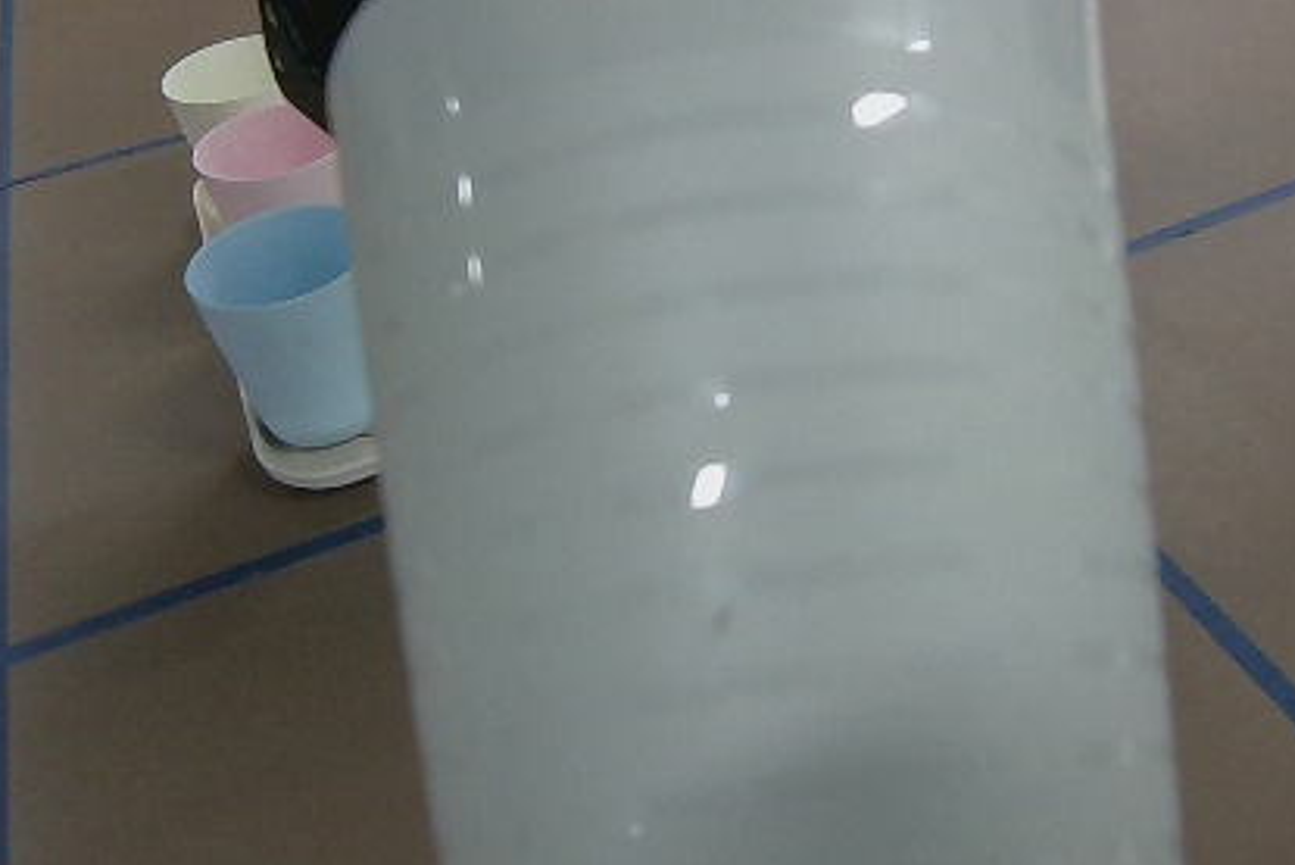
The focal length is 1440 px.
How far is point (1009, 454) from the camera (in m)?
0.12
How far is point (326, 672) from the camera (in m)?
0.52
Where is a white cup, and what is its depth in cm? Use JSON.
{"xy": [731, 185], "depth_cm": 12.0}
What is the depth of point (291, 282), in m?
0.63
